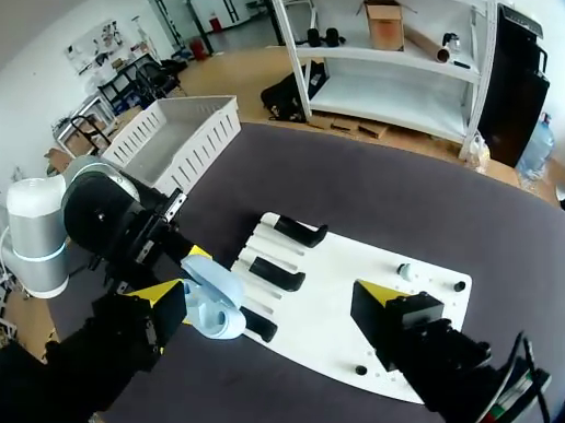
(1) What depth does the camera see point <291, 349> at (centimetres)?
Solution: 22.3 cm.
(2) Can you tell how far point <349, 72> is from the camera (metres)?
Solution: 1.584 m.
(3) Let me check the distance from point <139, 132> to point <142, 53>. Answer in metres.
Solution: 4.260 m.
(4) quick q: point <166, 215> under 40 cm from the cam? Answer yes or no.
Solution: Yes.
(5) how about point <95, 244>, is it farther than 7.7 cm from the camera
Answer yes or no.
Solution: Yes.
